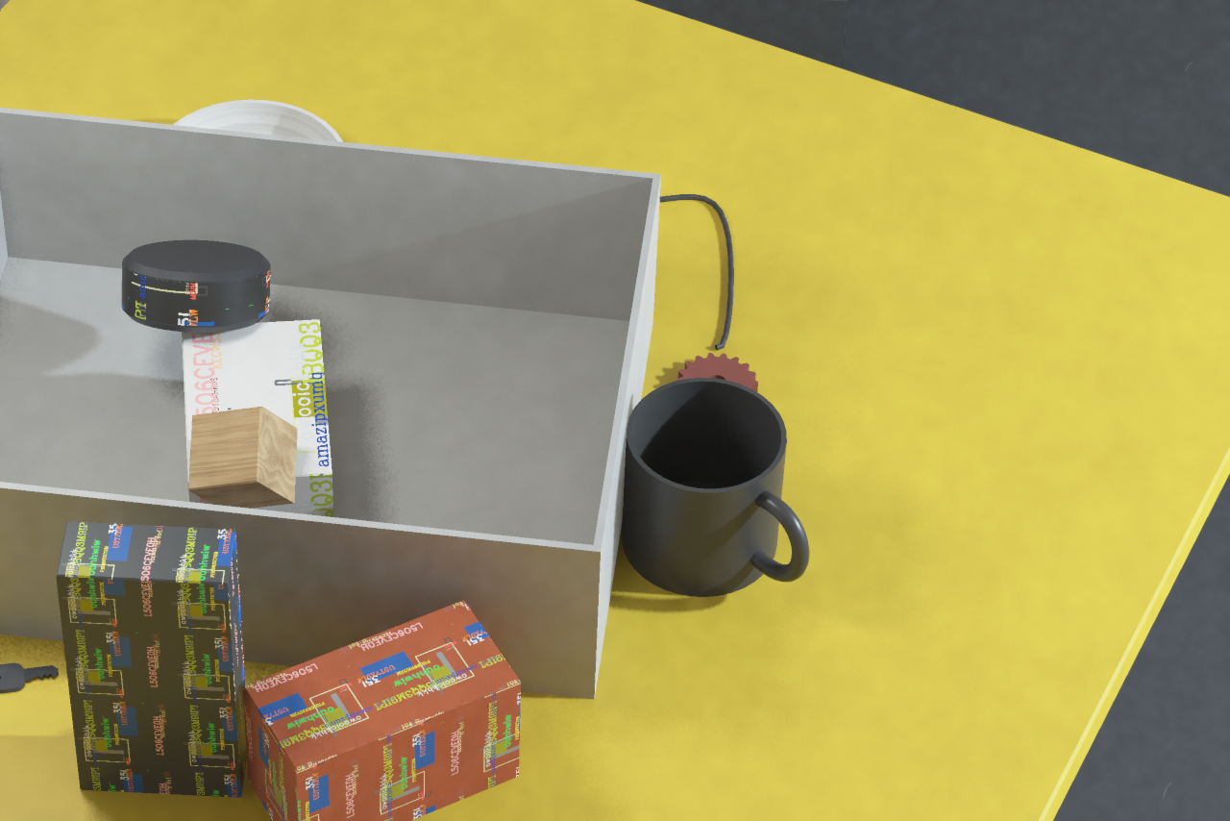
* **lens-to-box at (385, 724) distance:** 6.3 feet
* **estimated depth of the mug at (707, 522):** 6.7 feet
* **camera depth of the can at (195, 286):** 6.9 feet
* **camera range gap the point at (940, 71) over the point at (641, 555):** 4.6 feet
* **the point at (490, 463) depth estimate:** 7.1 feet
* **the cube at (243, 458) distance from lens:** 6.6 feet
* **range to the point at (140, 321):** 6.9 feet
